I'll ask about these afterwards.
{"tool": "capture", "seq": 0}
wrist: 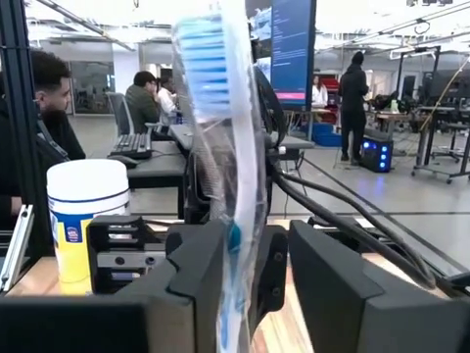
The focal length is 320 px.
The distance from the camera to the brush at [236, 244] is twelve centimetres.
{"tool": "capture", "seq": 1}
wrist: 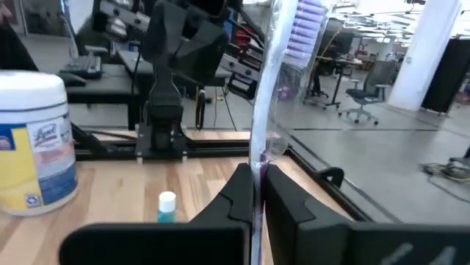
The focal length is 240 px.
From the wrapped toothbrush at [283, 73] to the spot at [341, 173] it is fifty-eight centimetres.
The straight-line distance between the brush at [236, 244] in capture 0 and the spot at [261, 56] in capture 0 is one hundred three centimetres.
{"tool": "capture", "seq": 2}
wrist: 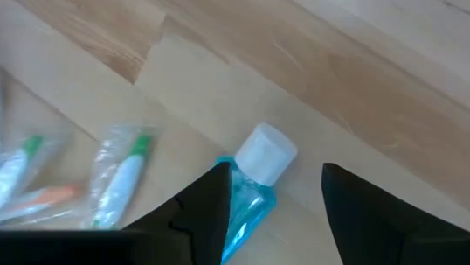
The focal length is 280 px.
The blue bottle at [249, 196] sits fifteen centimetres from the camera.
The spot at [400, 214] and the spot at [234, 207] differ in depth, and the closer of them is the spot at [400, 214].
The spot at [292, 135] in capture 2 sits fourteen centimetres from the camera.
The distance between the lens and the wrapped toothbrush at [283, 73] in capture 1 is nine centimetres.
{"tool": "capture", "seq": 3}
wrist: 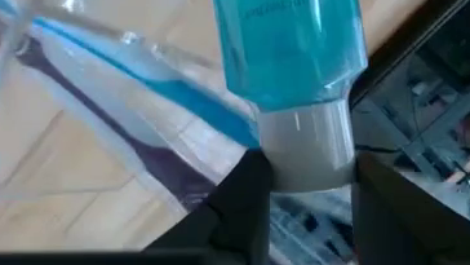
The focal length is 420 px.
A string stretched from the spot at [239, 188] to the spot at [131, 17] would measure fourteen centimetres.
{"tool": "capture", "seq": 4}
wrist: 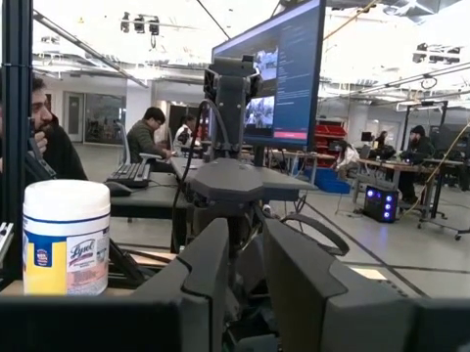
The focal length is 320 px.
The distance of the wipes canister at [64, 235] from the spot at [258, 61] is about ninety-one centimetres.
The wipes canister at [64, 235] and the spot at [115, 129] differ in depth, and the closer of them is the wipes canister at [64, 235].
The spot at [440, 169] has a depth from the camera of four hundred forty-four centimetres.
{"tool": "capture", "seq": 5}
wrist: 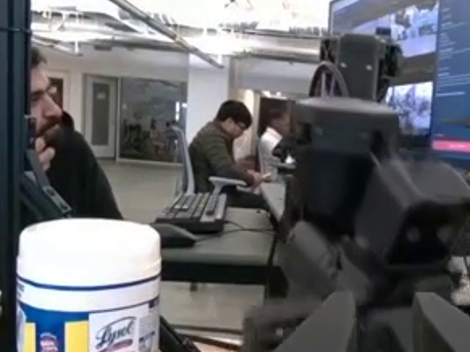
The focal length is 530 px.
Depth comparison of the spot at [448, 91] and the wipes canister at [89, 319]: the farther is the spot at [448, 91].
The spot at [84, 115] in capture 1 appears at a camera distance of two hundred eighty-seven centimetres.
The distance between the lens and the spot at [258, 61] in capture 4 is one hundred nine centimetres.
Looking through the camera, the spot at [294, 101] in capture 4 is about ninety-four centimetres away.
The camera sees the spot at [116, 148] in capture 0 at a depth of one hundred fifteen centimetres.
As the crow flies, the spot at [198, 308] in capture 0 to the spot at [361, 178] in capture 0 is four hundred ninety-one centimetres.
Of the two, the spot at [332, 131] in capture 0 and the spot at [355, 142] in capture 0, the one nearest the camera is the spot at [355, 142] in capture 0.
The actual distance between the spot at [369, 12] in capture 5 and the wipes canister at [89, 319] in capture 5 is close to one hundred three centimetres.
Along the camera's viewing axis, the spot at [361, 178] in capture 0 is four hundred sixty-one centimetres out.
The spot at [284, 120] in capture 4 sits ninety-eight centimetres from the camera.
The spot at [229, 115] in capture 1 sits three hundred seventy-three centimetres from the camera.
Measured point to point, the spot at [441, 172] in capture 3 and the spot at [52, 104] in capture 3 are three hundred ten centimetres apart.
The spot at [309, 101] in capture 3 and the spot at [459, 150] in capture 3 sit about three hundred nineteen centimetres from each other.
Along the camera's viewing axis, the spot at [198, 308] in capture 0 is six centimetres out.
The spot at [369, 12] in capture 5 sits one hundred twenty-one centimetres from the camera.
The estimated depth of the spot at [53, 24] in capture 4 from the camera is four hundred forty-nine centimetres.
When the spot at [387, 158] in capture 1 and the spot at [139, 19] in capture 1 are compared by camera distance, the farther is the spot at [387, 158] in capture 1.
